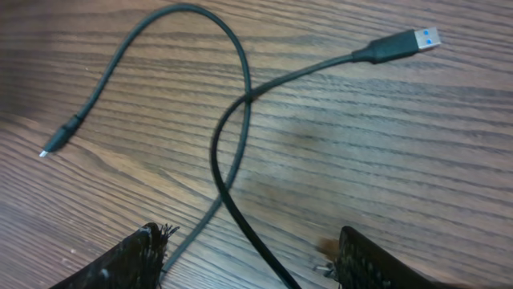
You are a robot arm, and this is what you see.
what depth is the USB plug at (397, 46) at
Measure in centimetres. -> around 15.7 centimetres
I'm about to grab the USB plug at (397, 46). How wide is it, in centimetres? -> around 1.4 centimetres
